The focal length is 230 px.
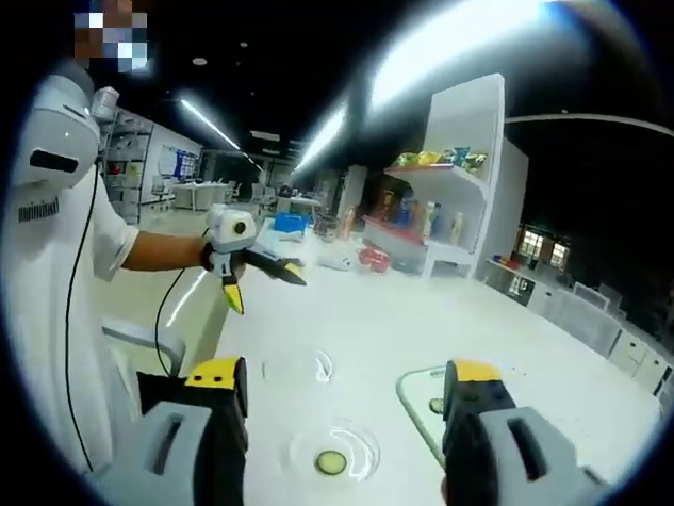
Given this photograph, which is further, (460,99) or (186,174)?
(186,174)

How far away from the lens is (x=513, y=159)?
2.31 m

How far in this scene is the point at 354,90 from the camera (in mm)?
2884

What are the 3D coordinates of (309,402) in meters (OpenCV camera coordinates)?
(-0.039, 0.199, 0.250)

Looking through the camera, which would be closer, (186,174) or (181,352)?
(181,352)

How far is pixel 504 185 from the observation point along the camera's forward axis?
2363 mm

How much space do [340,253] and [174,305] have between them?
1517 mm

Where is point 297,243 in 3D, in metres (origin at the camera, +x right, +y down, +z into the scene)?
(-0.192, -0.047, 1.085)

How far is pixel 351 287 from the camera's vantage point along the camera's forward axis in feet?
2.25

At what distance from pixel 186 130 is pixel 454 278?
6.78 metres

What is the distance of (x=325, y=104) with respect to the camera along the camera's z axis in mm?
3599

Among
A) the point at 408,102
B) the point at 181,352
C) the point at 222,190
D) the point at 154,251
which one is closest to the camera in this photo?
the point at 154,251

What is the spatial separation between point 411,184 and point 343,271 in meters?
1.04

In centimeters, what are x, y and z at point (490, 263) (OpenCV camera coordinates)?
(193.2, 13.3, 236.0)

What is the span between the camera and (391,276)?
867mm

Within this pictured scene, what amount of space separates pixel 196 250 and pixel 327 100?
4.11 metres

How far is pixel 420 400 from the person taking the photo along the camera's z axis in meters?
0.27

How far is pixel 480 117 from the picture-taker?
37.48 inches

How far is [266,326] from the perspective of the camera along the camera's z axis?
39.9 cm

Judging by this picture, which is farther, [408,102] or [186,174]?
[186,174]

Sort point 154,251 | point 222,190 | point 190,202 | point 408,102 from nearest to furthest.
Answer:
point 154,251, point 408,102, point 190,202, point 222,190

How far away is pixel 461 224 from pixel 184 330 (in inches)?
75.27

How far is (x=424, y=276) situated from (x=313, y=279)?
53.6 centimetres
